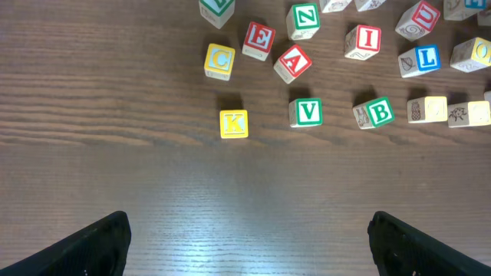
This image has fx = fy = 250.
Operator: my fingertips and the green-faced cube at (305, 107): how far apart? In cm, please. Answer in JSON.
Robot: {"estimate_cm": 21.1}
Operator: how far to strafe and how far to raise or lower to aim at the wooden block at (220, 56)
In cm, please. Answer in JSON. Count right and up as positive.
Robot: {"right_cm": -2.9, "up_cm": 3.2}
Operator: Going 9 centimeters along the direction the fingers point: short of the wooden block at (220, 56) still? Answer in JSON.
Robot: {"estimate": true}
